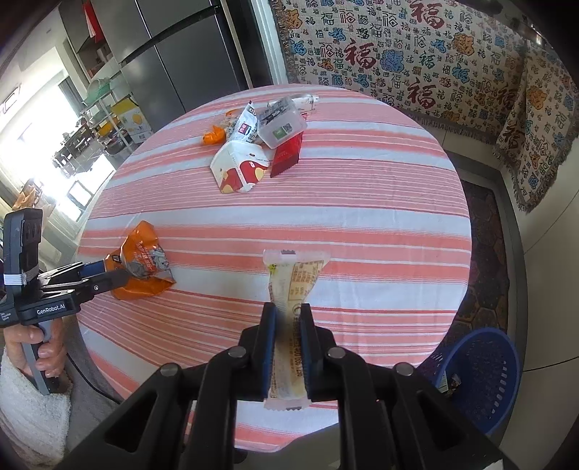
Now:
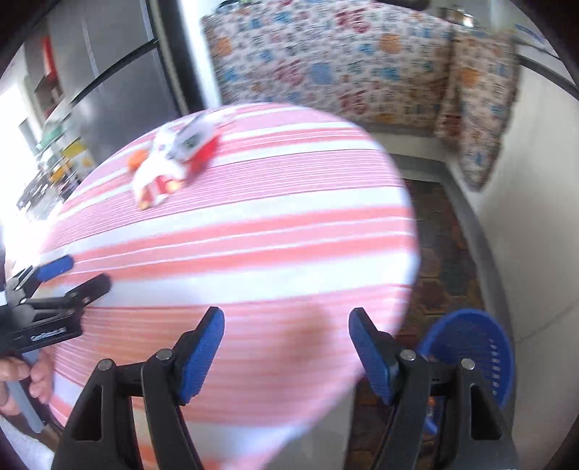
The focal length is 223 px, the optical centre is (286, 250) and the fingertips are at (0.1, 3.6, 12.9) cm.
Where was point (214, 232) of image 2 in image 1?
[304, 234]
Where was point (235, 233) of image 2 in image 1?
[325, 239]
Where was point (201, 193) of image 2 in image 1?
[290, 187]
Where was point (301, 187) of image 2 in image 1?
[388, 202]
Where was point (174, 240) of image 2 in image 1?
[261, 235]
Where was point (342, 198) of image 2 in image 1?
[424, 222]
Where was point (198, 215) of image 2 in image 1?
[288, 212]
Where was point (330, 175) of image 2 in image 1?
[413, 193]
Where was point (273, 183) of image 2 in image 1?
[361, 191]
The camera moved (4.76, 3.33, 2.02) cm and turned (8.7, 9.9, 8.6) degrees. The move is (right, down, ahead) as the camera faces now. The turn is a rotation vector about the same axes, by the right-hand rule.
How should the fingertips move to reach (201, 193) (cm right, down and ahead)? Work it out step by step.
Match in image 1: (290, 187)
Lens distortion: too large to triangulate
Estimated depth: about 22.8 cm
Right of the camera: about -9.3 cm
Down from the camera: about -6.3 cm
From the fingertips = (right, down, depth) - fingertips = (-9.3, -6.3, 22.8) - (0.1, 3.6, 12.9) = (-9.4, -9.9, 9.9) cm
Between the fingers? no
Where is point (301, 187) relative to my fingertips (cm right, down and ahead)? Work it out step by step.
Match in image 1: (388, 202)
Lens distortion: too large to triangulate
Estimated depth: about 21.5 cm
Right of the camera = (x - centre x) * depth / focal length = (301 - 286) * 21.5 / 223 = 1.4 cm
Down from the camera = (y - centre y) * depth / focal length = (187 - 250) * 21.5 / 223 = -6.1 cm
From the fingertips = (right, down, depth) - fingertips = (1.4, -6.1, 21.5) - (0.1, 3.6, 12.9) = (1.3, -9.7, 8.6) cm
Between the fingers? no
